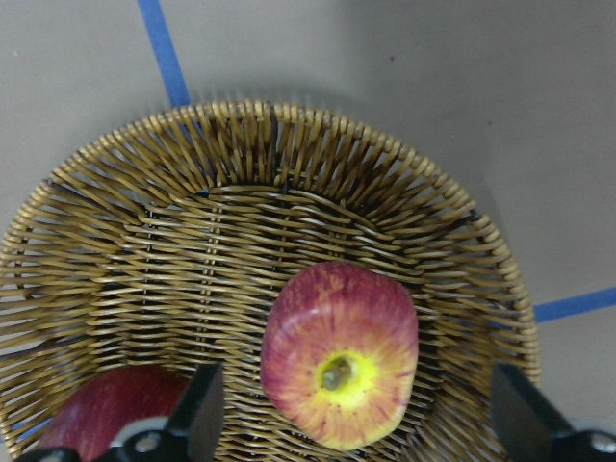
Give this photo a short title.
Red Fruit in a Wicker Basket
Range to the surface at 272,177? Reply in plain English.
The estimated depth of the surface at 272,177 from the camera is 211 mm.
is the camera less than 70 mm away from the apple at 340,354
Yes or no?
no
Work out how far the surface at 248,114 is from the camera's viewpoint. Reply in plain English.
From where the picture was taken, the surface at 248,114 is about 174 mm away.
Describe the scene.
A round woven basket sits on a grey surface marked with blue lines. Inside it are a red and yellow apple and another dark red fruit that is partly hidden. Dark gripper fingers show at the bottom edge of the view.
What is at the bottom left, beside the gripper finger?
It is a dark red fruit that looks like an apple, partly hidden by the gripper.
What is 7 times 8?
It's 56
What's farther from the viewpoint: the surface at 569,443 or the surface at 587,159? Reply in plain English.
Of the surface at 569,443 and the surface at 587,159, the one sitting further away is the surface at 587,159.
